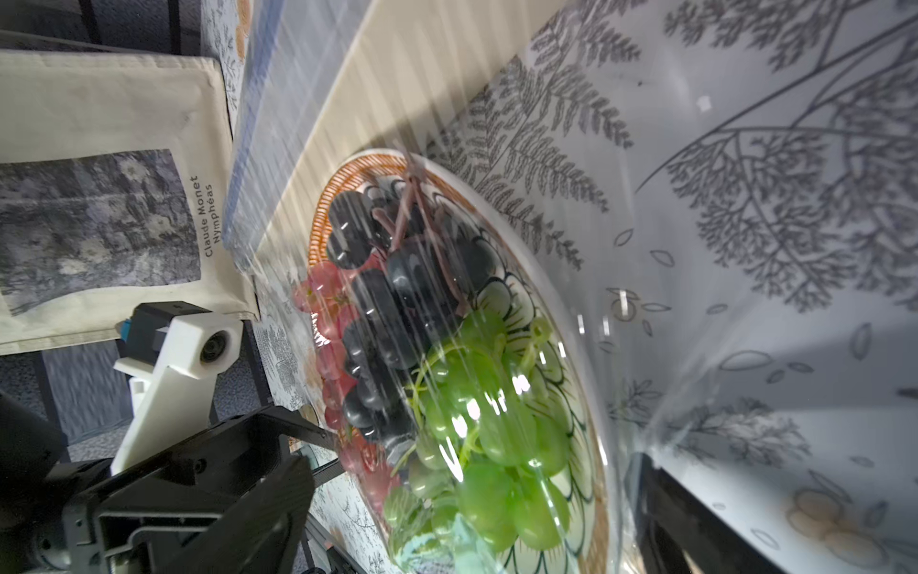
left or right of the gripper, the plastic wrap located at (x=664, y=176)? Right
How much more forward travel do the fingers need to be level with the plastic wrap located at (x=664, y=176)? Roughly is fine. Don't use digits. Three centimetres
